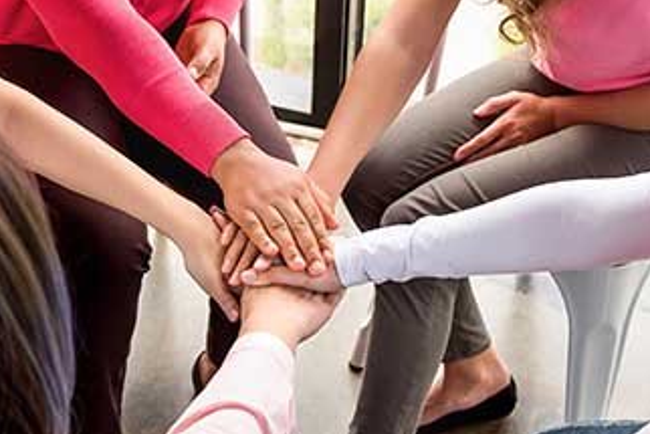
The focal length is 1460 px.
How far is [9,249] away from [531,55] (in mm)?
1276

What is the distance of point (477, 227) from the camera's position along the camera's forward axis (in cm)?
172

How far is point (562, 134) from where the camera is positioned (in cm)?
199

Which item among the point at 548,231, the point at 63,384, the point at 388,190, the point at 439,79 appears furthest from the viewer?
the point at 439,79

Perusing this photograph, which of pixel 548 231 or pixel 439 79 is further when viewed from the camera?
pixel 439 79

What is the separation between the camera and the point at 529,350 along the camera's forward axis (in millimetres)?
2438

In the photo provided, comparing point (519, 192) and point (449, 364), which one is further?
point (449, 364)

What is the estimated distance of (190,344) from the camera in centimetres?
244

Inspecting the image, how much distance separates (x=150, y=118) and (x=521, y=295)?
2.88ft

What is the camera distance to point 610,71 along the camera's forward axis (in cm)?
200

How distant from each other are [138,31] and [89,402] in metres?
0.51

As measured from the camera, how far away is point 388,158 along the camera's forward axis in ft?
6.87

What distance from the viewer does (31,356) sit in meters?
1.00

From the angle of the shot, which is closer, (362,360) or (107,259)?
(107,259)

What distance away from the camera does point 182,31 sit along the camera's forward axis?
2149 millimetres

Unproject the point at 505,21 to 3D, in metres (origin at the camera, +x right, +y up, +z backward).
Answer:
(0.25, 0.28, -2.05)

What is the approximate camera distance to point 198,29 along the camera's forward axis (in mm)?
2111

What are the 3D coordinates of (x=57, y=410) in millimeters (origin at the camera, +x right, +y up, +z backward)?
(-192, -139, -1047)

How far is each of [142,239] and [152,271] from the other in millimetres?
602

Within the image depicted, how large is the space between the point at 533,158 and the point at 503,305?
0.60 metres

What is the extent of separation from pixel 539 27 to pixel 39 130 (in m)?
0.70

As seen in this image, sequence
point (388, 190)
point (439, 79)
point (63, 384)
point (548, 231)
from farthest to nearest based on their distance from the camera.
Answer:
point (439, 79) → point (388, 190) → point (548, 231) → point (63, 384)

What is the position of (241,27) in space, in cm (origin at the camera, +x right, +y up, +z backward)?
(-14, 31, -239)
